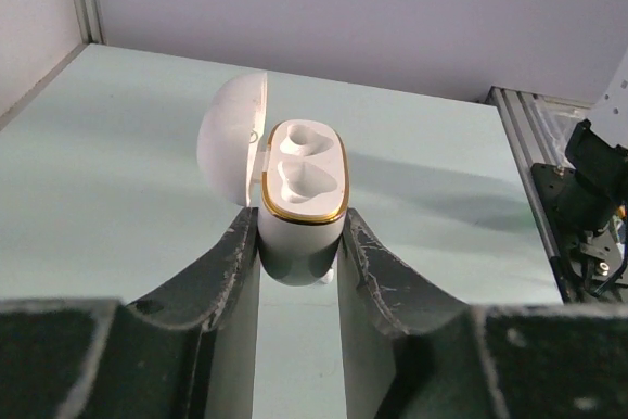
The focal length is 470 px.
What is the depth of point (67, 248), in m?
0.483
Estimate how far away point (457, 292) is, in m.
0.495
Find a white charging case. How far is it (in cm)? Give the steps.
Pixel: (297, 169)
Endpoints: (223, 84), (335, 252)
Apparent span = sqrt((335 - 223)^2 + (252 - 84)^2) = 202 px
True span ≈ 5.6 cm
Distance = focal length * true span / apparent span = 470 * 5.6 / 202 = 13.0 cm
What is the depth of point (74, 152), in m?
0.591
